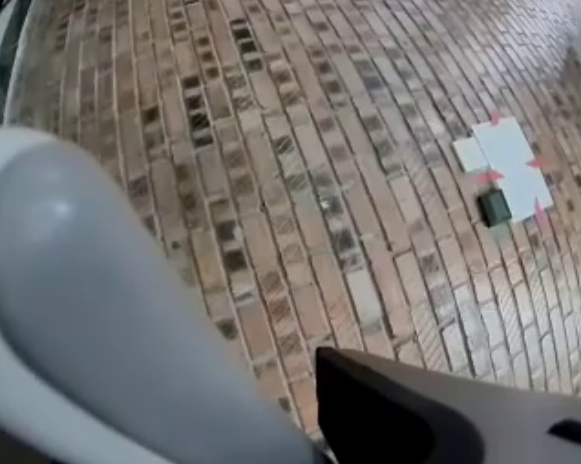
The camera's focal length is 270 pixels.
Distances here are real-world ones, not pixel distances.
### Quick check: how far is the point at 271,112 from the point at 455,209?
Around 524 mm

### How far do you reckon the point at 136,11 is from the point at 326,114?
Around 758 mm

### What's the distance to the point at 75,83 from the camera position?
Around 627 mm

### what is distance between the point at 75,83 and the point at 508,200
Around 1308 mm

### Is the point at 508,200 less than 410 mm from the camera? Write 1 for yes and 0 for no.
0

### For this image, determine the depth of the point at 136,11.
Around 691 mm

### I'd like the distance from the camera to the point at 390,121.
Around 672 mm

